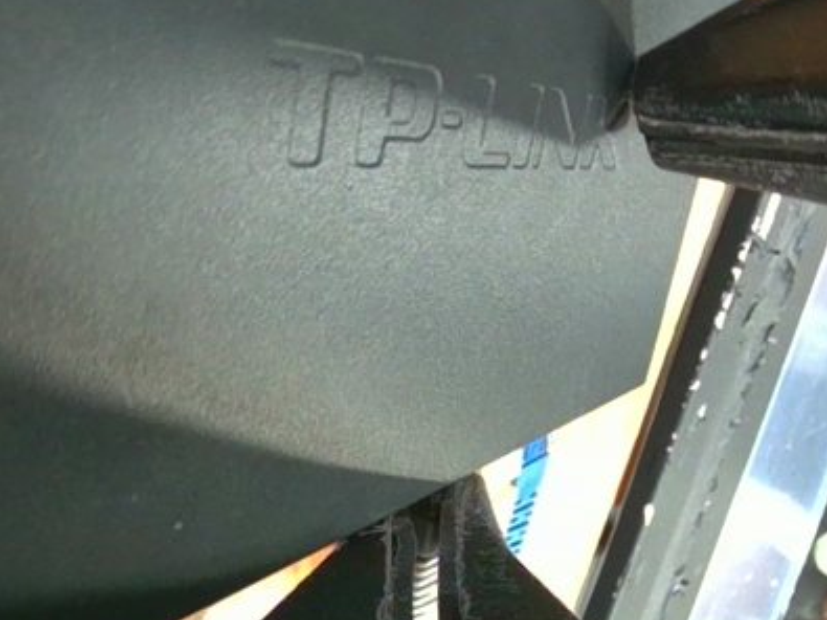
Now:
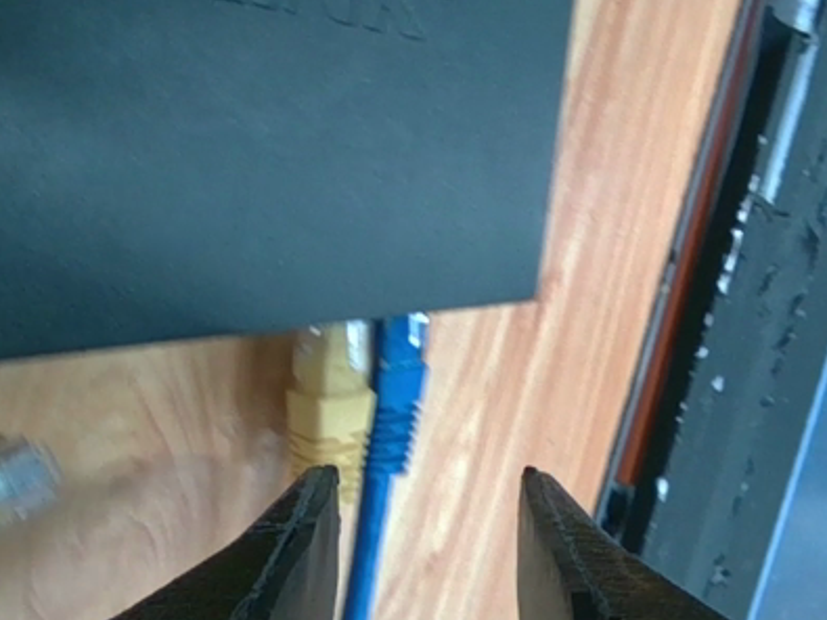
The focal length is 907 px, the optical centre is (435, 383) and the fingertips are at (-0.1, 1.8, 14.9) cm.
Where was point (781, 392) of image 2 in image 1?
[745, 413]
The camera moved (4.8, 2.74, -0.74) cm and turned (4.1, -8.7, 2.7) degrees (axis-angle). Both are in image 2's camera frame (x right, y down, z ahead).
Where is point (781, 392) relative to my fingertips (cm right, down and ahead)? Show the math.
In image 1: (745, 413)
Lens distortion: small
With the camera's turn undone = (745, 413) rotated by (-4.1, 8.7, -2.7) degrees = (913, 463)
Disparity in x = 913 − 781 = 132 px
Pixels from centre = 913 − 435 = 478 px
Depth = (focal length × move right − pixels from centre × move ahead) / disparity = (907 × 4.8 − 478 × (-0.74)) / 132 = (4353.6 − (-353.72)) / 132 = 4707.32 / 132 = 35.7 cm
Right of the camera = (x − centre x) × depth / focal length = (781 − 435) × 35.7 / 907 = 13.6 cm
Down from the camera = (y − centre y) × depth / focal length = (392 − 383) × 35.7 / 907 = 0.4 cm
From the fingertips = (right, down, depth) − fingertips = (13.6, 0.4, 35.7) − (-0.1, 1.8, 14.9) = (13.7, -1.4, 20.8) cm
If I closed now, would that point be between the fingertips? no
